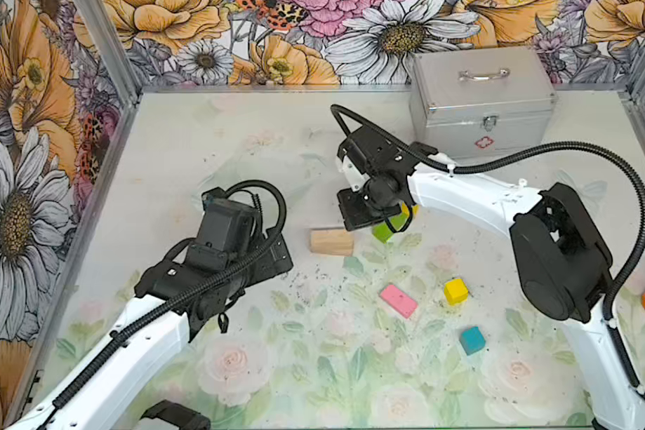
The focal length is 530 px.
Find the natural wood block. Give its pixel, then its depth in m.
(320, 240), 0.949 m
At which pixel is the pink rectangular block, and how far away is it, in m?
(405, 305), 0.905 m
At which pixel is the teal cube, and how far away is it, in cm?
(471, 339), 87.6 cm
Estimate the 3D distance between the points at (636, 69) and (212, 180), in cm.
98.6
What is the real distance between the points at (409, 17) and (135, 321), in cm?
80.6
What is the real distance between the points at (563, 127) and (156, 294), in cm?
87.9
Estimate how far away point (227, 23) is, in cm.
113.9
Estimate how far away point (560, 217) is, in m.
0.626
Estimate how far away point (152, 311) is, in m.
0.529
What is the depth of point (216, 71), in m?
1.244
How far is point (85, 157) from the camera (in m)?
1.078
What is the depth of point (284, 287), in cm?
93.3
